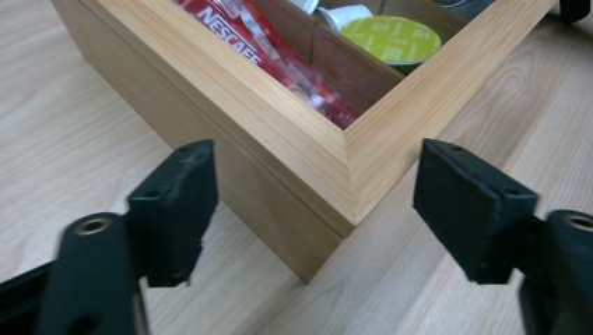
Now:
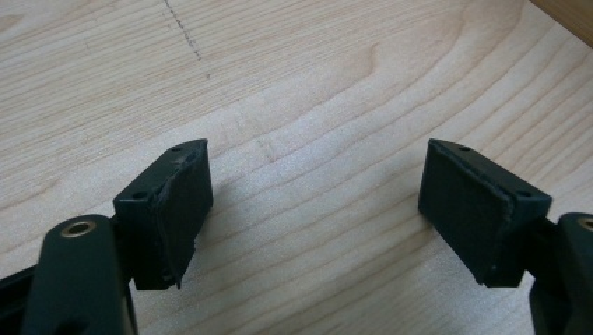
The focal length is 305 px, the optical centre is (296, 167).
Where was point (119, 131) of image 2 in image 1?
out of view
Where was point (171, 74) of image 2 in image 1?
out of view
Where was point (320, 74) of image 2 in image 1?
out of view
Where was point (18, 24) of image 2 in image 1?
out of view
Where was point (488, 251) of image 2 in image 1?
on the gripper
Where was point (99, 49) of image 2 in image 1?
out of view
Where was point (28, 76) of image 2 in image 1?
out of view
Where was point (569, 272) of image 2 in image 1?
on the gripper
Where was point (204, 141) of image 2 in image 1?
on the gripper
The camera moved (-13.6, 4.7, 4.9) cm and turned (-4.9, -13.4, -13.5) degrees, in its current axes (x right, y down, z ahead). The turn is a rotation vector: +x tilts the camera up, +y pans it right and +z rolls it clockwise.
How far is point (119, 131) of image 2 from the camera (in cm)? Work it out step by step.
Same point in image 1: out of view, so can't triangulate
Depth ≈ 11.4 cm
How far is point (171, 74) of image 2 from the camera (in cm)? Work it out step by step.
Same point in image 1: out of view, so can't triangulate
Depth ≈ 12.6 cm
